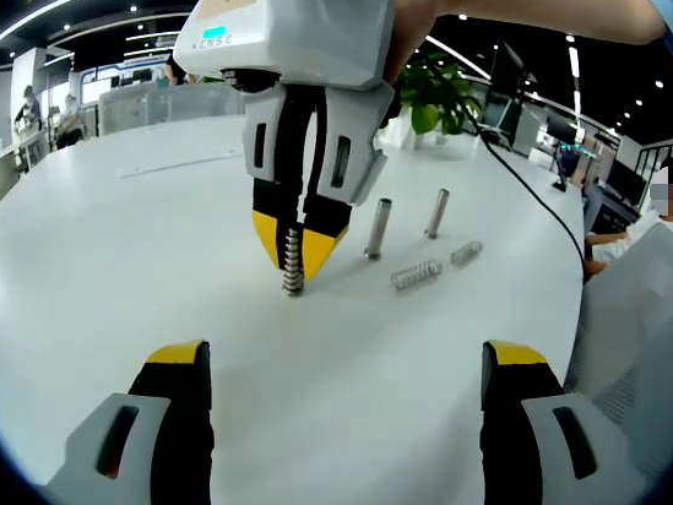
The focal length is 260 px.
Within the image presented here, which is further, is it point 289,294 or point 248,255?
point 248,255

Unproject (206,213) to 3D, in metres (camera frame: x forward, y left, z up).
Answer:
(0.268, 0.149, 0.042)

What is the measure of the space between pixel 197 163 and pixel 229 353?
386mm

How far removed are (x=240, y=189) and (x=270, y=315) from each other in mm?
218

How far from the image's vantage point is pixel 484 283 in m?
0.230

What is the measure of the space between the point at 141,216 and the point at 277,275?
19.8 centimetres

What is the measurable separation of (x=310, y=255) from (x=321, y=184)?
0.046 m

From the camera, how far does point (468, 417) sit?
0.397 ft

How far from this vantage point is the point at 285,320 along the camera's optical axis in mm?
172

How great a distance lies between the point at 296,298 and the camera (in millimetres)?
191

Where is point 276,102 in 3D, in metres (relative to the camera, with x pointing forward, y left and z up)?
(0.117, 0.032, 0.078)

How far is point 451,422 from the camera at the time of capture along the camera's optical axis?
119 millimetres

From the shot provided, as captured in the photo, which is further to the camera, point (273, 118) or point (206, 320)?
point (206, 320)

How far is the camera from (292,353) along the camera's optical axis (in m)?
0.153

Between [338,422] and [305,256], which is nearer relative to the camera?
[338,422]

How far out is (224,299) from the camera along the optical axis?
7.02 inches

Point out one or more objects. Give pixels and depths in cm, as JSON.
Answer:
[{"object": "spring", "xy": [294, 264], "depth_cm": 17.4}]

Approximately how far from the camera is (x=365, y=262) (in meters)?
0.237
